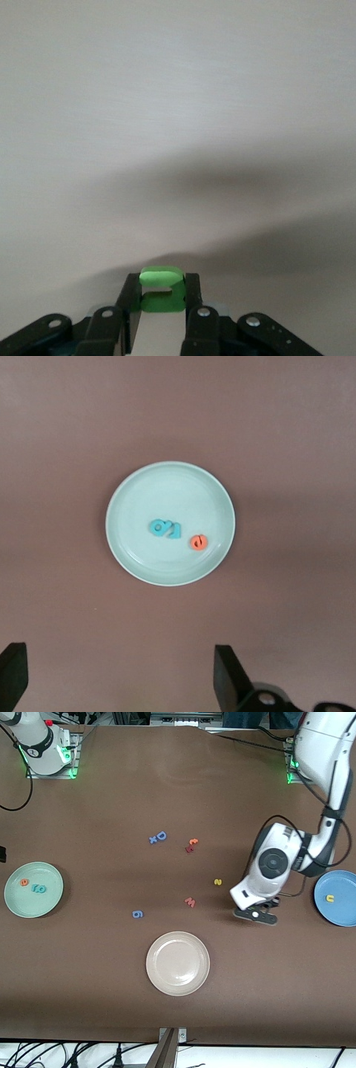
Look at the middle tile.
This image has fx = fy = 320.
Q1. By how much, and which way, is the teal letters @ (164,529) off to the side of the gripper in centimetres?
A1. right 4.5cm

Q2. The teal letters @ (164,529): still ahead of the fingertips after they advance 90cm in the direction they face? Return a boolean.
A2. false

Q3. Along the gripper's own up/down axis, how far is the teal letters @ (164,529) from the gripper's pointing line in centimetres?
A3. up 3.0cm

